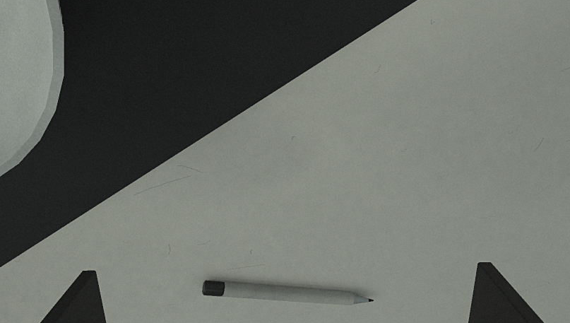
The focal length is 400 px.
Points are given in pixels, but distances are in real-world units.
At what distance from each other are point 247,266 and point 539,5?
228 millimetres

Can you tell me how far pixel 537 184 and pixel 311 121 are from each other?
0.173m

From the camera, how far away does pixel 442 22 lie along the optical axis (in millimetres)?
182

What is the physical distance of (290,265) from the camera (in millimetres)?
287

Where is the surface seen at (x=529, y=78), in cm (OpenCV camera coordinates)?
(13.0, -4.4, 21.0)

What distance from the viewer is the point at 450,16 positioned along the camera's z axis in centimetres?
18.1

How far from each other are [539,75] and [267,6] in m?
0.151

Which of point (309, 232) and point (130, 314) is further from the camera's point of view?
point (130, 314)

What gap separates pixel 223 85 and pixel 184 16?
1.40 inches

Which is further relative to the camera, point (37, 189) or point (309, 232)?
point (309, 232)

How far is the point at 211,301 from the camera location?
11.88 inches

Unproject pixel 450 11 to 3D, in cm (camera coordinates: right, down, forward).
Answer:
(7.5, -6.8, 18.0)

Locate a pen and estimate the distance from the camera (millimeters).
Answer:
[280, 293], 294 millimeters

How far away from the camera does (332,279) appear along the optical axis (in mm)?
307

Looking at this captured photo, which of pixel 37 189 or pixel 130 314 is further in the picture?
pixel 130 314

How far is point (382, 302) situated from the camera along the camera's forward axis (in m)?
0.342

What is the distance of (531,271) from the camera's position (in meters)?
0.345

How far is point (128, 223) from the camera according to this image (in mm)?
236
